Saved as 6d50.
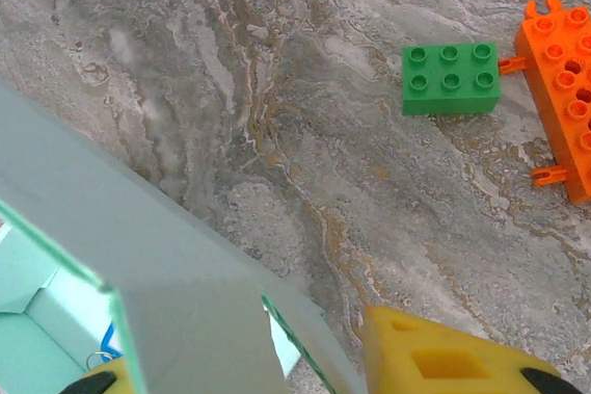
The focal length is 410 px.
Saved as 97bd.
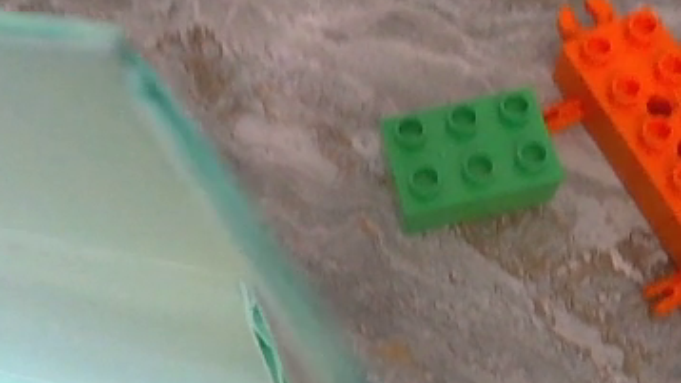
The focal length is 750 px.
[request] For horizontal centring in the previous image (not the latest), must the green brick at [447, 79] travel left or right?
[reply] Left
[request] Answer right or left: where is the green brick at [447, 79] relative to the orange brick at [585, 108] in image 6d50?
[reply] Left
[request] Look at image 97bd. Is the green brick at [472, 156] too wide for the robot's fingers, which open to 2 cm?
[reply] Yes
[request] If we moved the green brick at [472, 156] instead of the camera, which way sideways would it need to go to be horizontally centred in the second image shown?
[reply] Left
